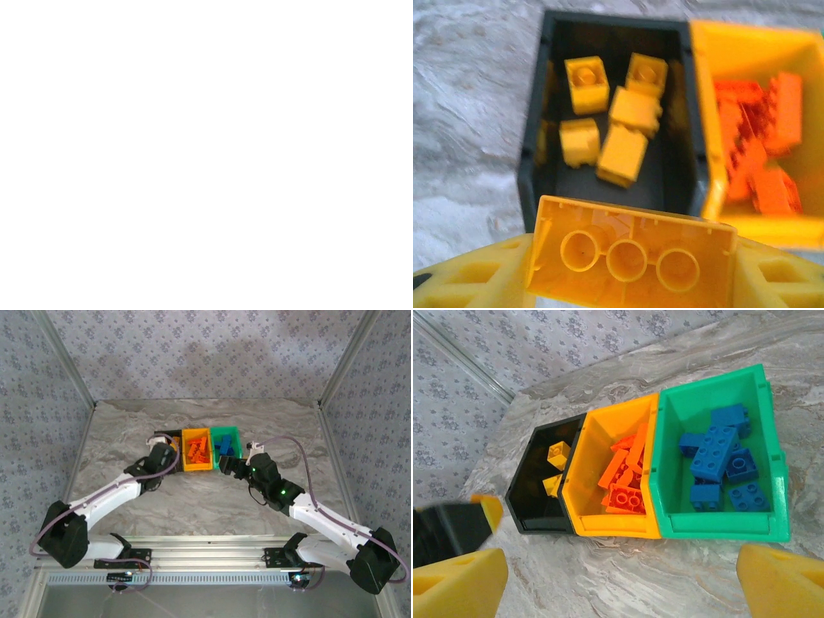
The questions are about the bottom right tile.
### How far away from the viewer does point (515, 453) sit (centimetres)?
60.4 cm

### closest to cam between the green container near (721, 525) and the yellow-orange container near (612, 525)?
the green container

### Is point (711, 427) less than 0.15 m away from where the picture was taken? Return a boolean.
false

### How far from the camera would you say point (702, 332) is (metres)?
0.483 m

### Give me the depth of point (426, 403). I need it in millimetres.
645 mm

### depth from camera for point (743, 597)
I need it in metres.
0.236 m

